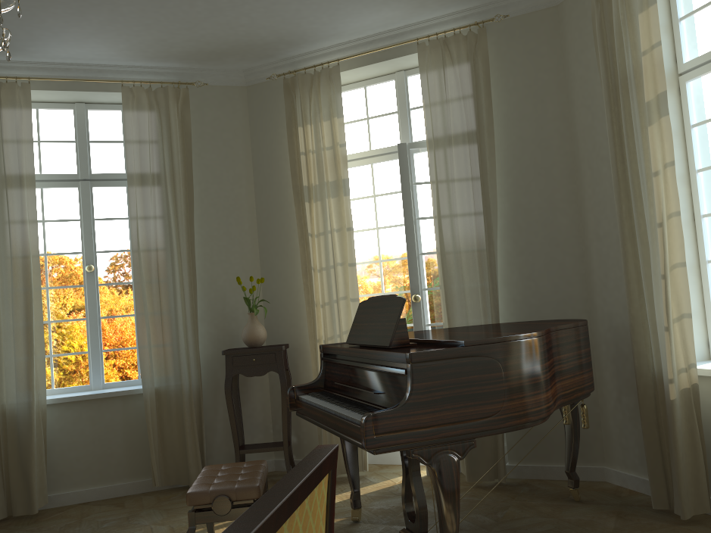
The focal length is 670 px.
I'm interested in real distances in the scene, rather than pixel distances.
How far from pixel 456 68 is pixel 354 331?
2.33m

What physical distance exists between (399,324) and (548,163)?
2.20 m

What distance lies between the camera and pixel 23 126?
5397mm

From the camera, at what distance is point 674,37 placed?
4.34 m

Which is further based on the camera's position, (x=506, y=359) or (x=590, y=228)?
(x=590, y=228)

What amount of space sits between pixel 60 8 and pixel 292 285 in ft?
9.04

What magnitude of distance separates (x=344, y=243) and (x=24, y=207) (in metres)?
2.53

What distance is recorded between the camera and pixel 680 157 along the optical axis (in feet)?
14.0

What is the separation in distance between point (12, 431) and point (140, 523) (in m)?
1.33

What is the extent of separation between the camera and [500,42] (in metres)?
5.16

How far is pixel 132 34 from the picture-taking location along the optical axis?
515 cm

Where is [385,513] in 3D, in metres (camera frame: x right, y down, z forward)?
(0.20, 1.65, 4.46)

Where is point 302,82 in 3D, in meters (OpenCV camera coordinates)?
(-0.45, -1.56, 5.71)

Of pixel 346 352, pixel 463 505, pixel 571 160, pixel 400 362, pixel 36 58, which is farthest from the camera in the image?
pixel 36 58

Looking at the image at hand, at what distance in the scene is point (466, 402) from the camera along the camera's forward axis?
3.11m

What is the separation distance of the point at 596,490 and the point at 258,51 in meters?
4.30

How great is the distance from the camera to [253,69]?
19.8 feet

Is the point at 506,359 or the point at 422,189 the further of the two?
the point at 422,189

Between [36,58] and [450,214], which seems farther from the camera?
[36,58]

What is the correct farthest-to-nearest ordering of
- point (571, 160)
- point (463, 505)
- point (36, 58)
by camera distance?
point (36, 58) → point (571, 160) → point (463, 505)

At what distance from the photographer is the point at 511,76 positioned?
5.12m

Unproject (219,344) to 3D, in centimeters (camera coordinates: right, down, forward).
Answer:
(-119, 69, 592)

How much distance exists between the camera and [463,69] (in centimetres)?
511
